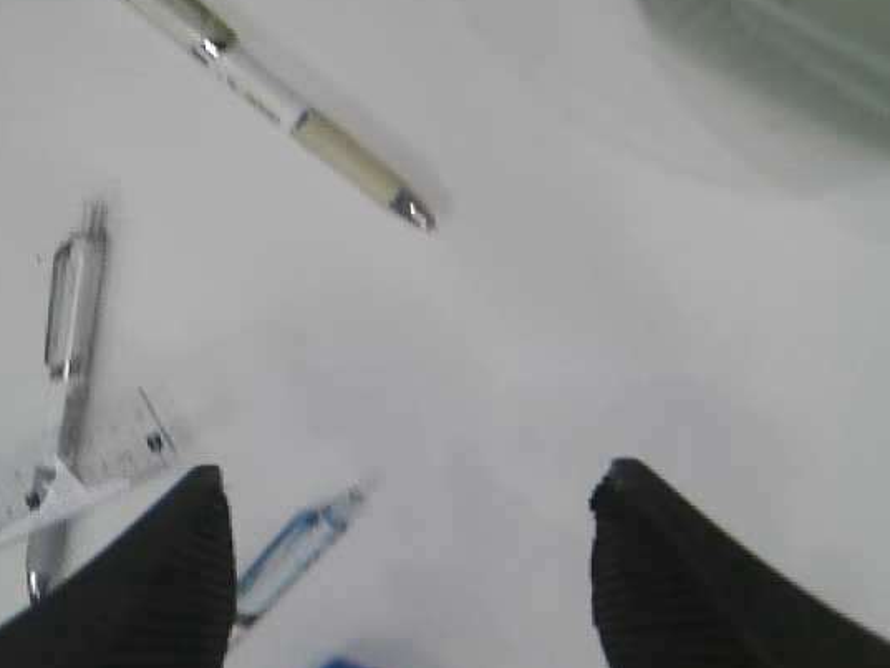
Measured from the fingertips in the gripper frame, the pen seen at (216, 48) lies 58mm to the left, 43mm up and 173mm forward.
